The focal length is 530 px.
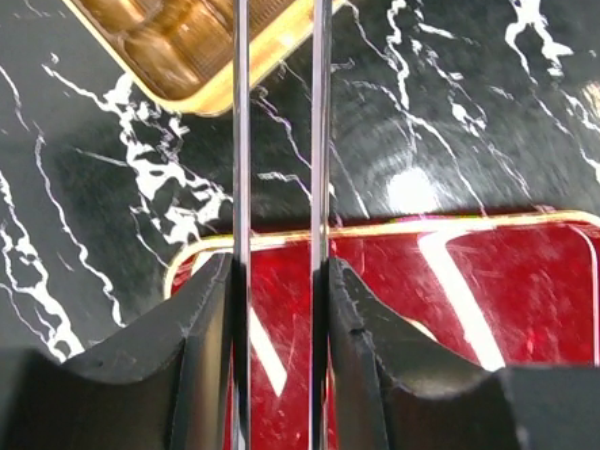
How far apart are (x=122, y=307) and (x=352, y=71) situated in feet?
0.622

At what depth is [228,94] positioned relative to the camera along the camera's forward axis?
0.268 meters

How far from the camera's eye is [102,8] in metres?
0.253

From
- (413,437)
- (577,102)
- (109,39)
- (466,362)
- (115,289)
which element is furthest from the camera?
(115,289)

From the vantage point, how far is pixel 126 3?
10.82 inches

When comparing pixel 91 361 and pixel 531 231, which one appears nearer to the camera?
pixel 91 361

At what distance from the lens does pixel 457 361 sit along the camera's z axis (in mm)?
80

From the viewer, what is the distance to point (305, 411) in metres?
0.311

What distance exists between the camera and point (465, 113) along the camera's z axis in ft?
0.919

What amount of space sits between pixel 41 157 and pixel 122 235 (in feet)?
0.214

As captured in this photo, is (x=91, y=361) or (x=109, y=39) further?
(x=109, y=39)

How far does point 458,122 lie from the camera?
0.922 feet

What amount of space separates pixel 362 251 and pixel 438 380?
0.224 m

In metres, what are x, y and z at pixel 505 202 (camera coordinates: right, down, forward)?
(0.111, -0.012, 0.286)

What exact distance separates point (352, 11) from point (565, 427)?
274 millimetres

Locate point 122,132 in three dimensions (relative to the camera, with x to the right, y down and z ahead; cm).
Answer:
(-10.1, -5.3, 29.5)

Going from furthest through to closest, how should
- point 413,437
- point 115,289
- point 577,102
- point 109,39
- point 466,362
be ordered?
point 115,289 > point 577,102 > point 109,39 > point 466,362 > point 413,437

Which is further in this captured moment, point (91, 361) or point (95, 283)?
point (95, 283)

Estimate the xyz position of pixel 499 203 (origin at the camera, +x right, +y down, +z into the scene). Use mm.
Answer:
(107, -11, 286)

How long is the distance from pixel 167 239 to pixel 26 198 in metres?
0.088

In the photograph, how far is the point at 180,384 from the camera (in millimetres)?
74

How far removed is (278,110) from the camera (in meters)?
0.287
